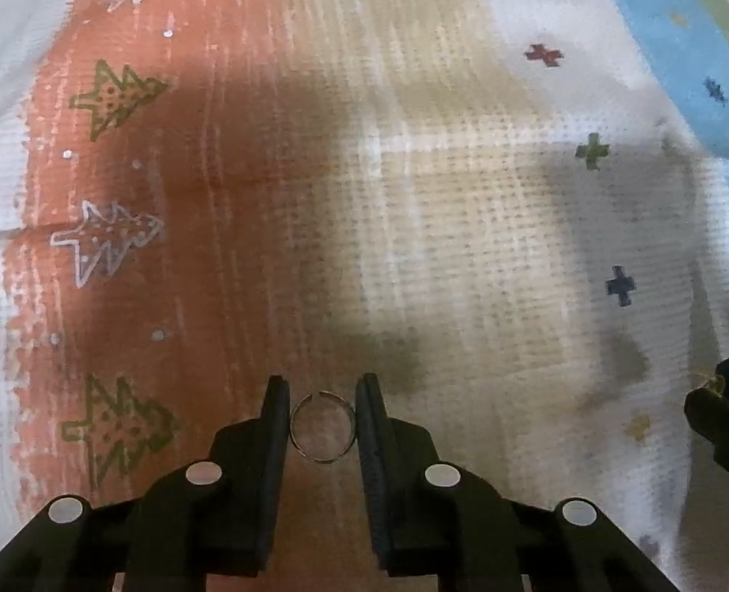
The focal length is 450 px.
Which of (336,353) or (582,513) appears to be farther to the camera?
(336,353)

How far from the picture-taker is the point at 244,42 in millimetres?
160

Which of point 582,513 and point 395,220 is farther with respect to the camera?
point 395,220

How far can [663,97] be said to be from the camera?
183 millimetres

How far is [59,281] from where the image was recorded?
12.9cm

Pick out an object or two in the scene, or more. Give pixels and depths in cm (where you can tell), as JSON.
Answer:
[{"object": "thin plain metal ring", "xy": [323, 435]}, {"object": "striped cloth", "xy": [387, 89], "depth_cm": 16.1}]

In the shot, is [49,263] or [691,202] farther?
[691,202]

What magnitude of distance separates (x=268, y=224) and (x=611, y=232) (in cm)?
13.2

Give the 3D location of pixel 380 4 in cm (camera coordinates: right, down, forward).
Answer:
(1.0, -13.0, 17.3)

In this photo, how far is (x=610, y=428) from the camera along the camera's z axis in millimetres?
147

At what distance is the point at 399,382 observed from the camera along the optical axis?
14.2cm

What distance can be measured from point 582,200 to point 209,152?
0.14m

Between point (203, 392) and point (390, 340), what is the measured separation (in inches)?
2.41

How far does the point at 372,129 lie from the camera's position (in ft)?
0.51

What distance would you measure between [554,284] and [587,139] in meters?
0.07

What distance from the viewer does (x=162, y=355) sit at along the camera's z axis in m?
0.13

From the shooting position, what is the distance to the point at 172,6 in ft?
0.53

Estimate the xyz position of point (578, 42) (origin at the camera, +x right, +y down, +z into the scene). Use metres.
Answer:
(0.111, -0.124, 0.183)
